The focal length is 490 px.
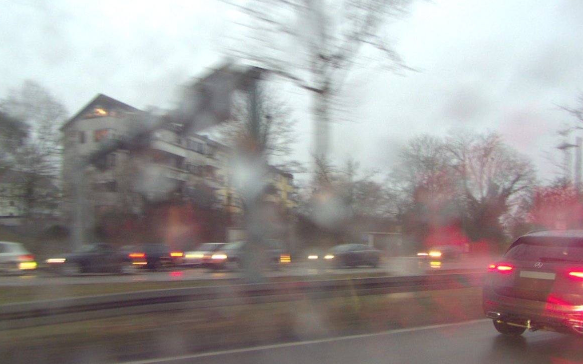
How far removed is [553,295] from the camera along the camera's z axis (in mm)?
6166

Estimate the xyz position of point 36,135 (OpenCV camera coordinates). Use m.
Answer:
(-20.99, -3.77, 38.52)

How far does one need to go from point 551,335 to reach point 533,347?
0.24 metres

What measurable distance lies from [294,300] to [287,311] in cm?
182

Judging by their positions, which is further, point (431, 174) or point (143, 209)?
point (431, 174)

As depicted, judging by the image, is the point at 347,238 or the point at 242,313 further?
the point at 347,238

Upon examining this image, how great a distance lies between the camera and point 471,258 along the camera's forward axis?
682cm

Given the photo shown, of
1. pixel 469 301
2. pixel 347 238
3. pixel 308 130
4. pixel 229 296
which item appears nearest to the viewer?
pixel 469 301

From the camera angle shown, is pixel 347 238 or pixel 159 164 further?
pixel 347 238

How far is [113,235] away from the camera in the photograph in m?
42.8

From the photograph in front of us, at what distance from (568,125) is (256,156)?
23.3 m

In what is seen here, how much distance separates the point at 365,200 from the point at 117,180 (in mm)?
27093

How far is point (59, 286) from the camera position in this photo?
10.5 meters

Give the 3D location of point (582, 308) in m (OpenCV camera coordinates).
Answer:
(3.26, 1.40, 6.01)

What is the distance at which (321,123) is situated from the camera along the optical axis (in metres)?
13.6

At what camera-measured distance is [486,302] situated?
663 cm

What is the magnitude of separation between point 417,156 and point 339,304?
47766mm

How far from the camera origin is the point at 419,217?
57.2 meters

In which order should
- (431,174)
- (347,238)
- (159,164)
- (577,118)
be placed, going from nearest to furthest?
(577,118)
(159,164)
(347,238)
(431,174)

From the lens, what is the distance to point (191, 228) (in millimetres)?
42128

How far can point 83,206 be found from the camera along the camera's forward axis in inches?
1191

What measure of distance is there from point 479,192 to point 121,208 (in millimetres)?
43364

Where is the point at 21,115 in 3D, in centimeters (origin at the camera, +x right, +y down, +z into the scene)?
(-1886, -458, 3270)
